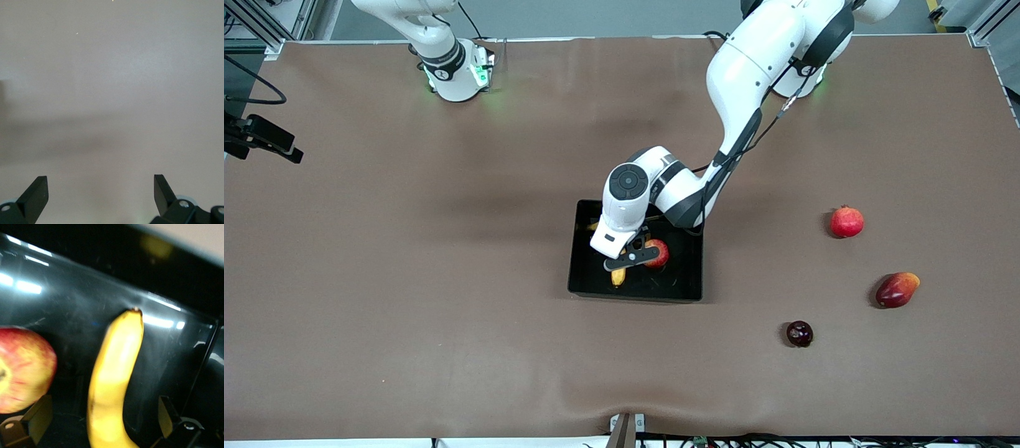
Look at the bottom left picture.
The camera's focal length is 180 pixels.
### Which way, up or down in the wrist camera picture, should the jaws move so they point straight at the apple seen at (5,369)?
A: down B: up
B

### How much left-right adjustment before the fingers are lined up with the banana seen at (115,378)?
right by 0.9 centimeters

### How far apart sideways are the gripper tips and the apple seen at (5,369), and in what direction?
A: left by 7.3 centimeters B: right by 7.3 centimeters
A

### Up or down in my own frame, to aim at the banana seen at (115,378)?
A: down B: up
B

### camera to the banana seen at (115,378) distance pls
A: 8.3 centimeters B: 16.1 centimeters C: 31.0 centimeters
B

